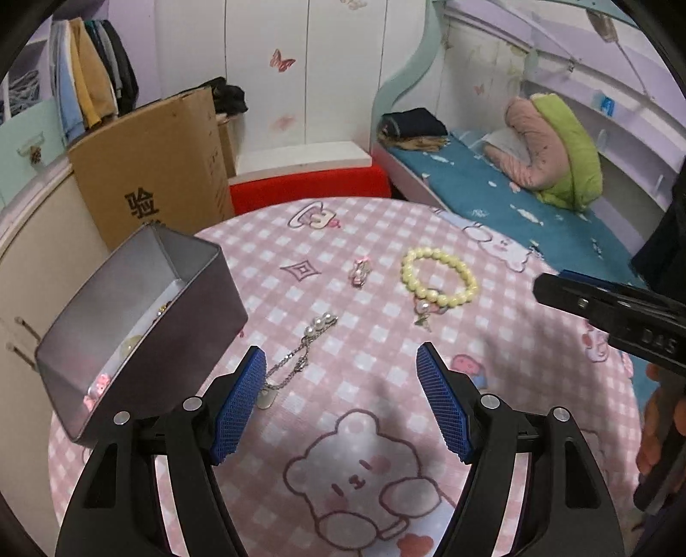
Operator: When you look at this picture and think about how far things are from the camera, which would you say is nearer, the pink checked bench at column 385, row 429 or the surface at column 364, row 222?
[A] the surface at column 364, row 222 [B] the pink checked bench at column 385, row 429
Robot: [B]
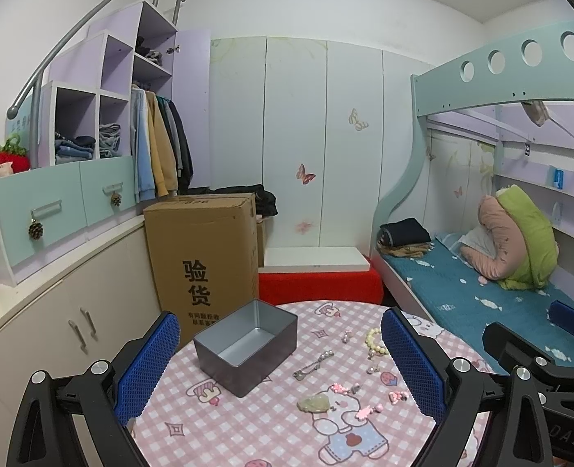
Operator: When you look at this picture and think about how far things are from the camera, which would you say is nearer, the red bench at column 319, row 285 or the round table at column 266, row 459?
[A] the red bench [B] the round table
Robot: [B]
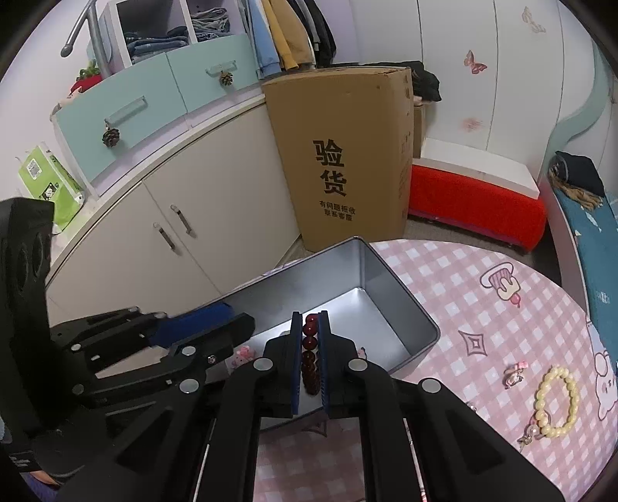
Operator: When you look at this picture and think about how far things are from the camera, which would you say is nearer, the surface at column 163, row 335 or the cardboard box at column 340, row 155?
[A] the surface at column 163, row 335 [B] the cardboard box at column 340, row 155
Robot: [A]
